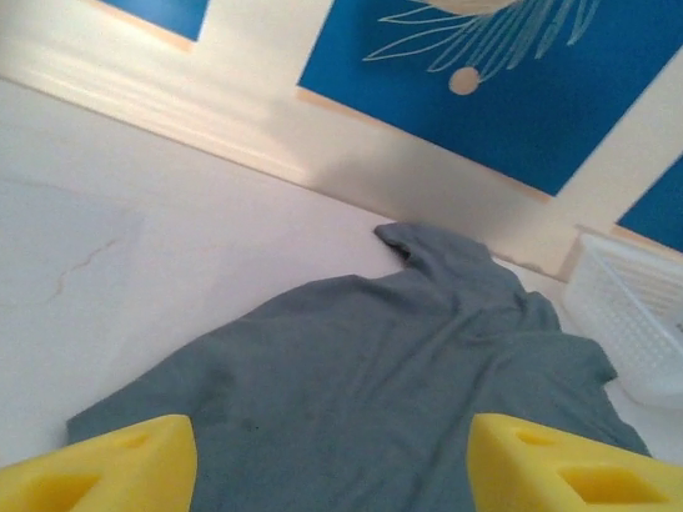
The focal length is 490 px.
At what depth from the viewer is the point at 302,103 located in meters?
0.604

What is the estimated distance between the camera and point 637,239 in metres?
0.800

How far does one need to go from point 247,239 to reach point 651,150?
57.8 cm

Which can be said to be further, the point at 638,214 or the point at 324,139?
the point at 638,214

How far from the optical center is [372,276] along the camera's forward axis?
58.3 centimetres

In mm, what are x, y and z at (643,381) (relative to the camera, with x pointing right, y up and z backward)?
(377, -157, -621)

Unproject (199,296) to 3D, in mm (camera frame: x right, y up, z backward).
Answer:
(-127, -36, -433)

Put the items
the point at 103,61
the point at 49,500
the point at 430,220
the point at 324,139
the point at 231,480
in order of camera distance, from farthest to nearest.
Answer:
the point at 430,220
the point at 324,139
the point at 103,61
the point at 231,480
the point at 49,500

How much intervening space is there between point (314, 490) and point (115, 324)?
193 mm

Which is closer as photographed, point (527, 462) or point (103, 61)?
point (527, 462)

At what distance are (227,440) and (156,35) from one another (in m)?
0.442

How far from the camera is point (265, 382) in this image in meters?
0.394

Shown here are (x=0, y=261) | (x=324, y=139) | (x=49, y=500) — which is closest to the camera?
(x=49, y=500)

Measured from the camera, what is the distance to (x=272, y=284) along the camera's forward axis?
49.0 centimetres

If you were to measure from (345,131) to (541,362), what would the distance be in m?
0.376

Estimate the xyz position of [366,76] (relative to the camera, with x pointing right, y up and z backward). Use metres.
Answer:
(0.030, 0.216, -0.594)

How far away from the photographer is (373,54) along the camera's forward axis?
0.578 meters

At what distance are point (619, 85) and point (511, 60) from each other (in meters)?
0.155

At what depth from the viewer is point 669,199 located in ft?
2.482

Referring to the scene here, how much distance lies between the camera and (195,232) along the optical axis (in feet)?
1.626

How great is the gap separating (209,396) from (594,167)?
621 mm

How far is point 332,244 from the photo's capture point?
0.596 metres
